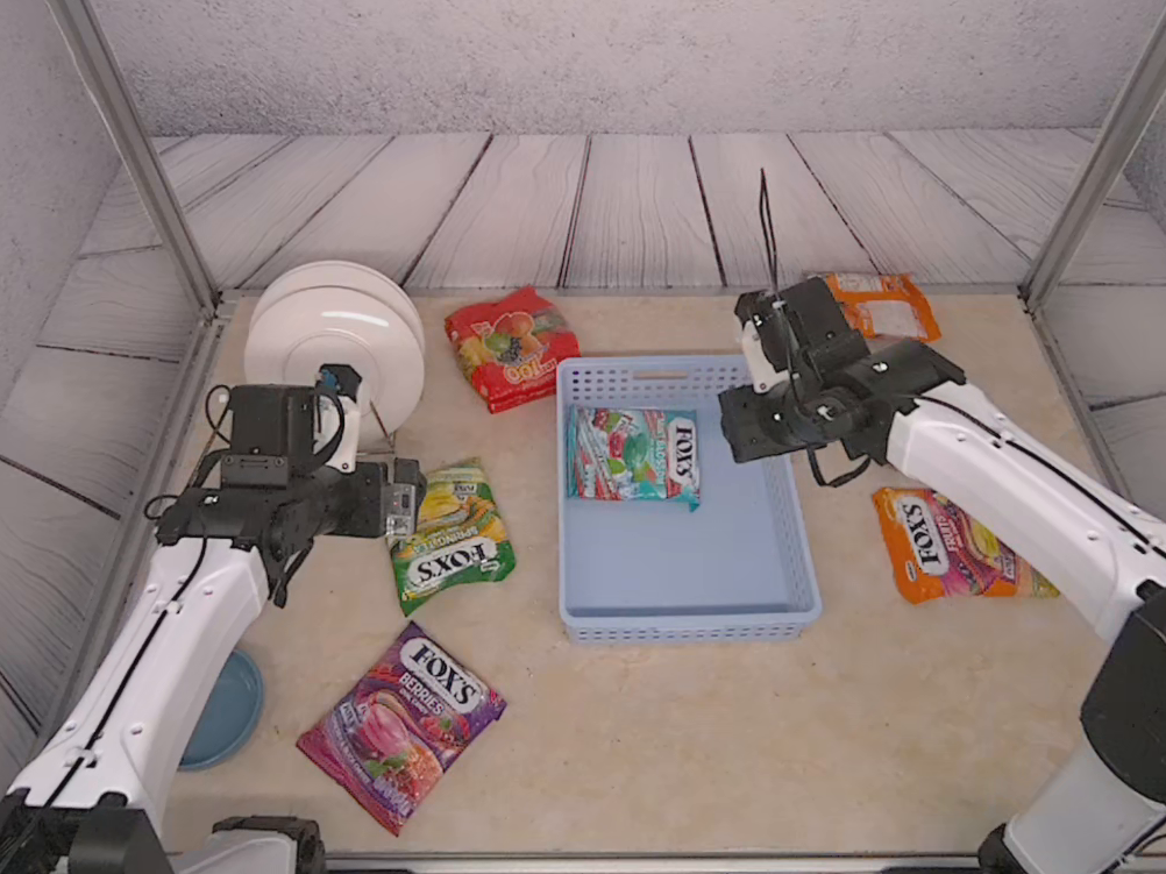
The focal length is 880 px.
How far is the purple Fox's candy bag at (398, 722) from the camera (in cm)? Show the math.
Endpoints: (349, 681), (448, 763)
Real span ≈ 12.5 cm
Span in pixels = √((448 − 349)² + (763 − 681)²) = 129 px
Distance = focal length × real span / span in pixels = 880 × 12.5 / 129 = 85.3 cm
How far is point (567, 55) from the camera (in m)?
0.998
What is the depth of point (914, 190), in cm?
114.1
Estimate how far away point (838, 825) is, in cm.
80.4
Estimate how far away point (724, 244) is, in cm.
120.6
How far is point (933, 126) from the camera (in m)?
1.069
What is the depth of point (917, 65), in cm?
100.5
